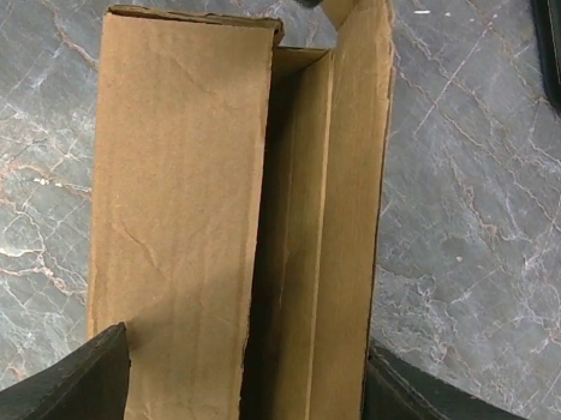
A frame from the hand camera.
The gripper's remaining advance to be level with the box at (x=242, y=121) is 45 millimetres.
